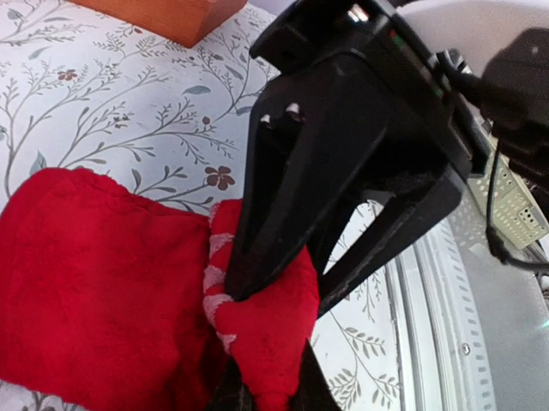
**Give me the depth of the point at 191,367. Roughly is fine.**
8 cm

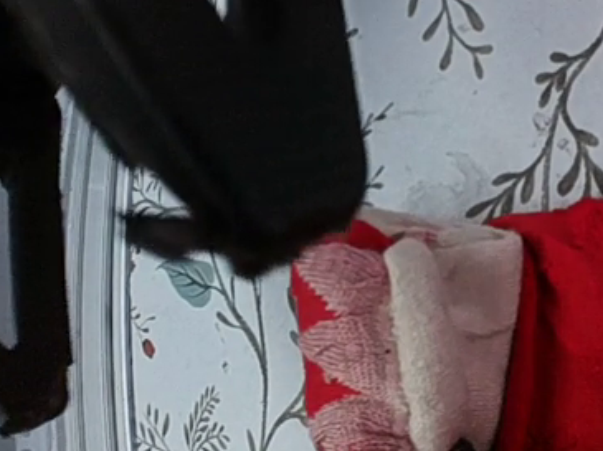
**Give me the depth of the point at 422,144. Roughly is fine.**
13 cm

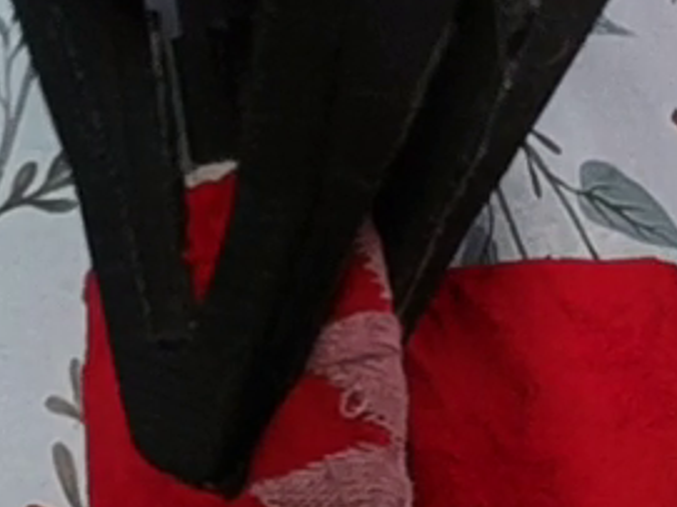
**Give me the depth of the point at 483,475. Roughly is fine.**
12 cm

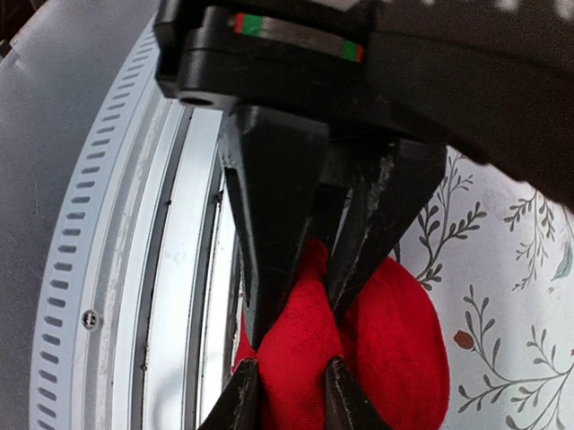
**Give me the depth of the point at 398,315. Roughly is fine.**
10 cm

